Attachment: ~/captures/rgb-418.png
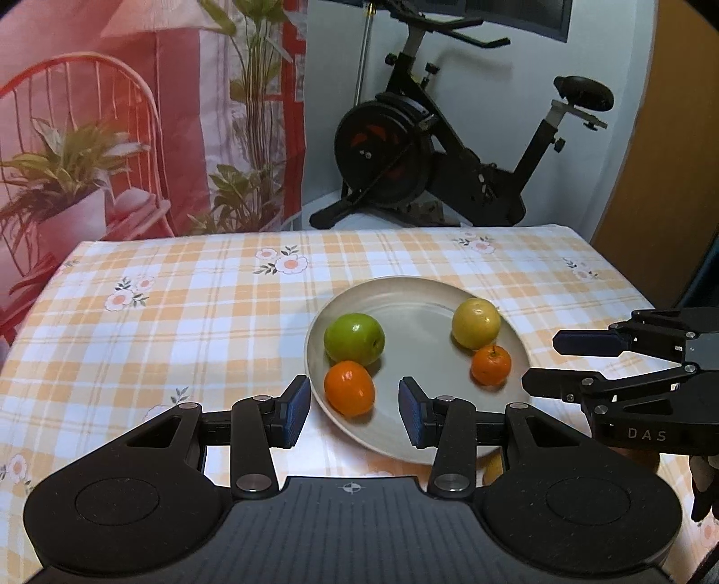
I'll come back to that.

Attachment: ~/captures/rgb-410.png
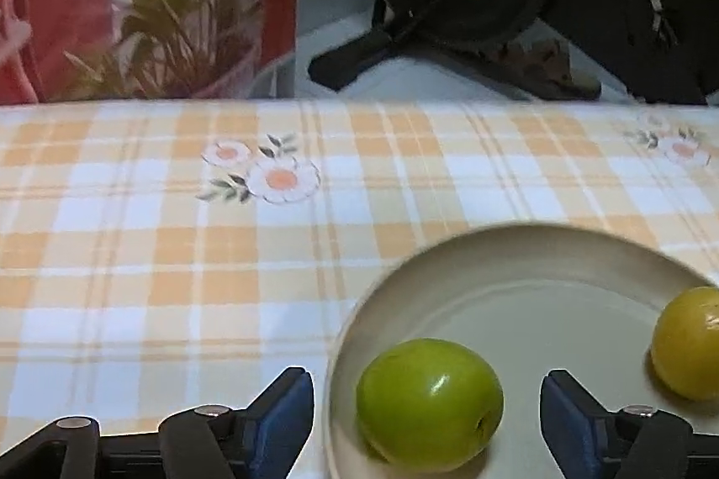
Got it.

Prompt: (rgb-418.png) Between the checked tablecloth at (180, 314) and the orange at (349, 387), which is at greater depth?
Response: The checked tablecloth.

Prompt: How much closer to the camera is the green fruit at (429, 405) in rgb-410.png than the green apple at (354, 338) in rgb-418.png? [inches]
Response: 2.6 inches.

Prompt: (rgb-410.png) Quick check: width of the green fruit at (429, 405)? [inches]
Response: 1.9 inches.

